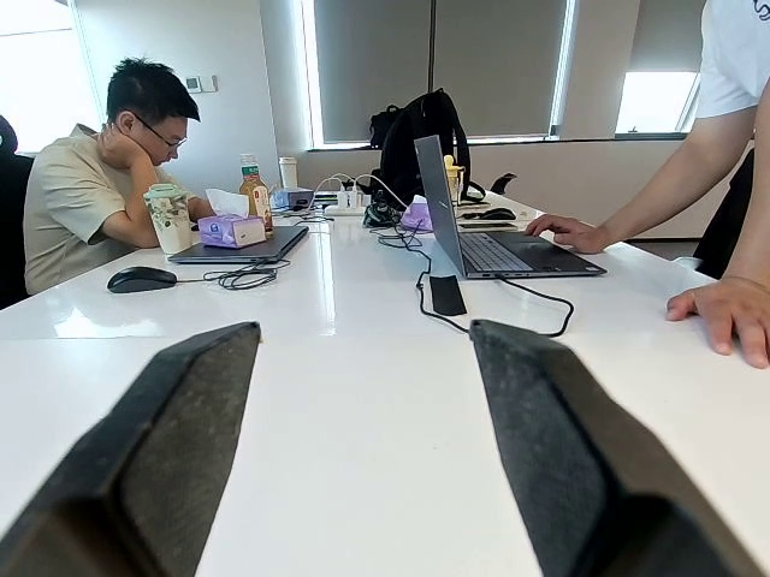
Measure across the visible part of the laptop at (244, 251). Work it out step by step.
Actual span ≈ 26.2 cm
Edges: (188, 264), (301, 239)
Apparent span = sqrt((301 - 188)^2 + (264 - 239)^2) = 116 px
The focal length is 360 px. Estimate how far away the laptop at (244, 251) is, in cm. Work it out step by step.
Distance = focal length * actual span / apparent span = 360 * 26.2 / 116 = 81.3 cm
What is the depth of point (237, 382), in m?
0.088
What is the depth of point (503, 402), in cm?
8.3
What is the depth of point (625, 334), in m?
0.450
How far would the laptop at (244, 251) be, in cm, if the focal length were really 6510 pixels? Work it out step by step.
Distance = focal length * actual span / apparent span = 6510 * 26.2 / 116 = 1470.4 cm
